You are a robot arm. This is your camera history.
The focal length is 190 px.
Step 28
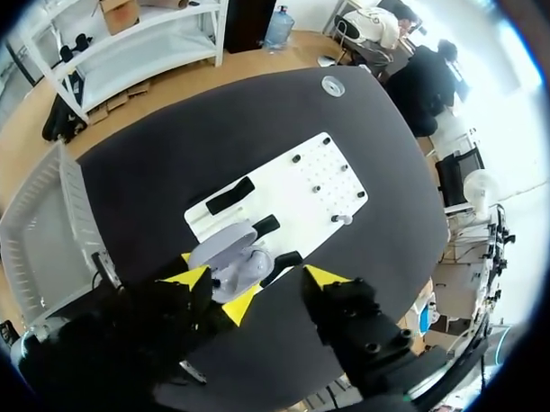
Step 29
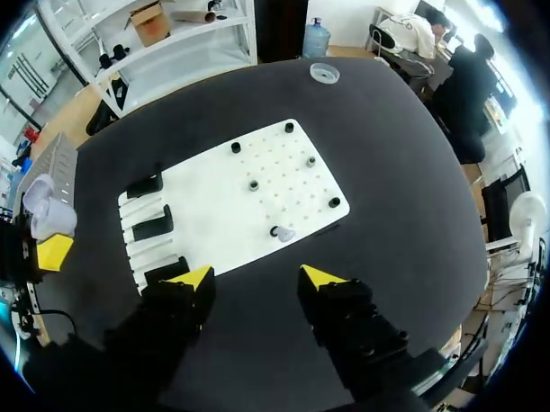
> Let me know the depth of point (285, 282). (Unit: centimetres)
20.8
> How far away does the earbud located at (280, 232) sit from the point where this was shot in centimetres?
18.6
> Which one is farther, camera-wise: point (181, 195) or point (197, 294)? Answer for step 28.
point (181, 195)
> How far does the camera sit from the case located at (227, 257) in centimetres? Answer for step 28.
11.4
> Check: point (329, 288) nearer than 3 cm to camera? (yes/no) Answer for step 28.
No.
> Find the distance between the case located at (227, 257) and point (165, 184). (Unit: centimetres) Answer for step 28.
20.6
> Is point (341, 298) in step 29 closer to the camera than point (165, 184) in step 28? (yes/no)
Yes.
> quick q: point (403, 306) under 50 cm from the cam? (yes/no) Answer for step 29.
Yes.
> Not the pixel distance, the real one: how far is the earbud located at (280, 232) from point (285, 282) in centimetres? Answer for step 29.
6.7
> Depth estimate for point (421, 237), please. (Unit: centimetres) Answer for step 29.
23.0
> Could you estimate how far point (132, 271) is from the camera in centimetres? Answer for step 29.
19.7
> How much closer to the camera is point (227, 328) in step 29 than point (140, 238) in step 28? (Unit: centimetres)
4.2
